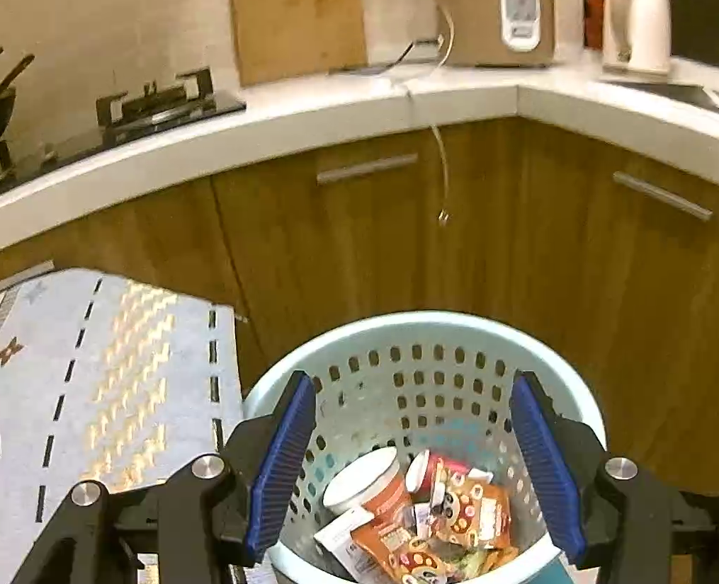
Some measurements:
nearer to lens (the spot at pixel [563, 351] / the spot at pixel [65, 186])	the spot at pixel [65, 186]
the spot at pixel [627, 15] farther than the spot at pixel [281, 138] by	5.2 in
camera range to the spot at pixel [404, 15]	38.6 in
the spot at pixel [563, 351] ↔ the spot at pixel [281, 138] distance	21.8 in
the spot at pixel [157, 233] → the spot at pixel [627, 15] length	36.1 in
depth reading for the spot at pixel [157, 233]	19.6 in
